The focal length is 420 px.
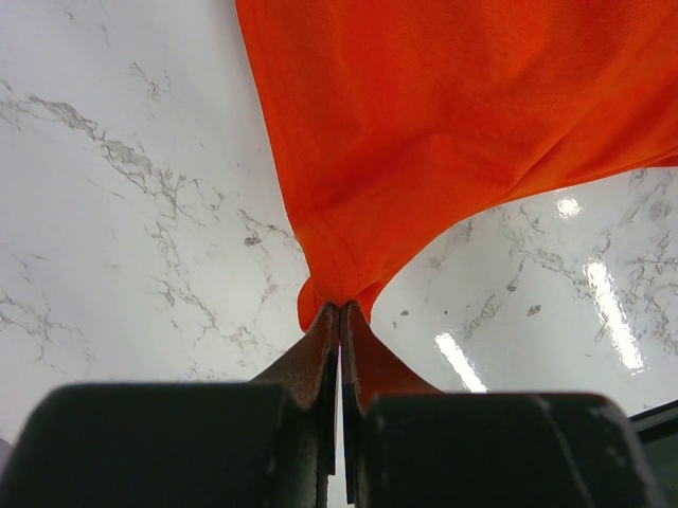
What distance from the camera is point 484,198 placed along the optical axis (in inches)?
8.45

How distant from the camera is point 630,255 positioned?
257 millimetres

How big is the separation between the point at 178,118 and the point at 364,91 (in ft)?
0.331

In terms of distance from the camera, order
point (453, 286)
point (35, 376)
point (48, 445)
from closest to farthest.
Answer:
point (48, 445) < point (453, 286) < point (35, 376)

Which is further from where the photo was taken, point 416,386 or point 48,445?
point 416,386

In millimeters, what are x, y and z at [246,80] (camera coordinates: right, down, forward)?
(-50, -89, 211)

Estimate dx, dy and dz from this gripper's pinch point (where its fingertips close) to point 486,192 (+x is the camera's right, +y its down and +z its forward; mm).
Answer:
(74, -51, 64)

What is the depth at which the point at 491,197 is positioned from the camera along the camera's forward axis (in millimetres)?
216

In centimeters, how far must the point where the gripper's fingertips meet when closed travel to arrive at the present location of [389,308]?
13.2

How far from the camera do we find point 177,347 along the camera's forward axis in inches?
11.54

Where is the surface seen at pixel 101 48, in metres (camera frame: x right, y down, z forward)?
(-0.121, -0.103, 0.204)

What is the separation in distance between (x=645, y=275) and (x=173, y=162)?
0.298 meters

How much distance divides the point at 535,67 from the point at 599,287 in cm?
15.2

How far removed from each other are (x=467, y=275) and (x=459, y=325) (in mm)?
39

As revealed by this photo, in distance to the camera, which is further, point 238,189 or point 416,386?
point 238,189

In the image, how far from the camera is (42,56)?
206 millimetres

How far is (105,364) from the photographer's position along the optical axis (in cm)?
30.1

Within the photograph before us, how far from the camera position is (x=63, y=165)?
0.232 m

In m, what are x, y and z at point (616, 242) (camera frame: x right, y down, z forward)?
(0.166, -0.008, 0.252)

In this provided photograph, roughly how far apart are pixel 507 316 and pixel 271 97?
0.203 m

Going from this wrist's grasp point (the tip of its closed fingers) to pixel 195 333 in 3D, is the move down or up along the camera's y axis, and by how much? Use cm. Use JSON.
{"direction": "down", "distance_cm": 3.6}

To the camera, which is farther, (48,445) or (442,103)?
(442,103)

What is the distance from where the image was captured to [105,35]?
0.662ft

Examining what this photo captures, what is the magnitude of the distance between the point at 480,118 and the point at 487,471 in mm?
199

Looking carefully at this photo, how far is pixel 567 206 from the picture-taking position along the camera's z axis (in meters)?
0.242

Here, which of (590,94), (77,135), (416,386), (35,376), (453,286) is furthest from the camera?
(35,376)

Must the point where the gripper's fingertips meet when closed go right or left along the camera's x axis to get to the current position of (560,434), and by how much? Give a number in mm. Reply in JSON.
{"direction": "right", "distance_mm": 18}
